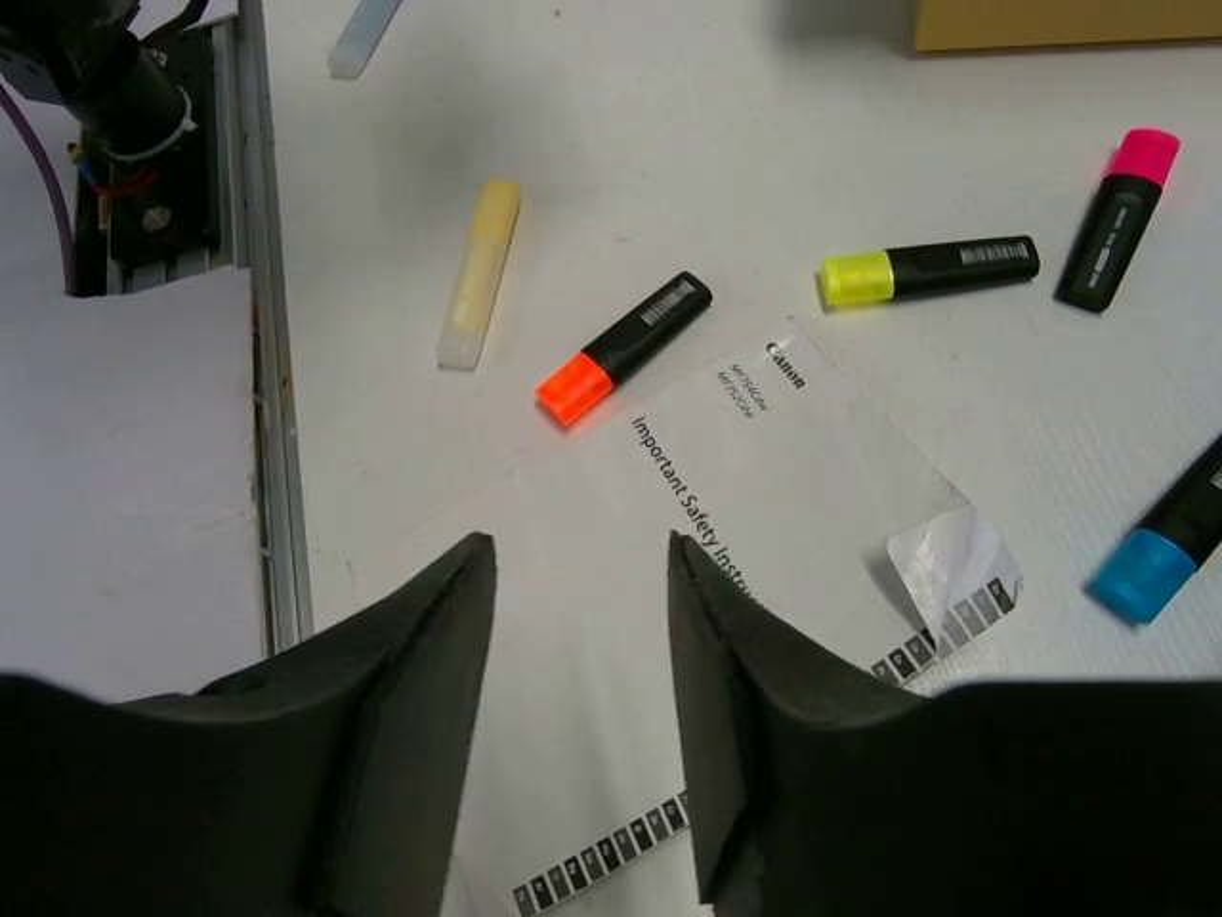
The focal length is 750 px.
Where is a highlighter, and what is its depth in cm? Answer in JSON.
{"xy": [604, 363], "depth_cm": 38.0}
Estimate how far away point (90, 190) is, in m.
0.500
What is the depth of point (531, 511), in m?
0.368
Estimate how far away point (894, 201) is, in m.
0.407
